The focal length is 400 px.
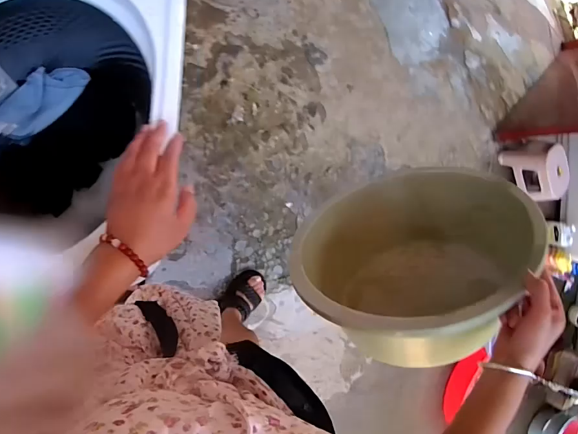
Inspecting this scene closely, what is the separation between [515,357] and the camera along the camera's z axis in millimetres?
343

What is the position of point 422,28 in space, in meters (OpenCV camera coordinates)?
(0.664, -0.900, 1.687)

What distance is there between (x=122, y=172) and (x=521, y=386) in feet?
1.54

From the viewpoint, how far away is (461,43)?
5.917 feet

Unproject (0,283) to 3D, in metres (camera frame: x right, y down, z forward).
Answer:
(-0.294, 0.063, 0.328)

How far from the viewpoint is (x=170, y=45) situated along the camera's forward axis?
458mm

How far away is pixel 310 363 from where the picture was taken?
1553mm

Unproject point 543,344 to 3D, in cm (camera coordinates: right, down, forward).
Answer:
(27.0, 12.0, 33.7)

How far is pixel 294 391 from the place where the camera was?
49.5 cm

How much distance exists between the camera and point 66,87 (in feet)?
2.55

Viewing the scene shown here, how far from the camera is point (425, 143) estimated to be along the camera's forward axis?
171.4 centimetres

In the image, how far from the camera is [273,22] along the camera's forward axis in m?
1.41

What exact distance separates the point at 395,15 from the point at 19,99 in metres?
1.59

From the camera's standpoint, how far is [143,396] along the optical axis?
250 mm
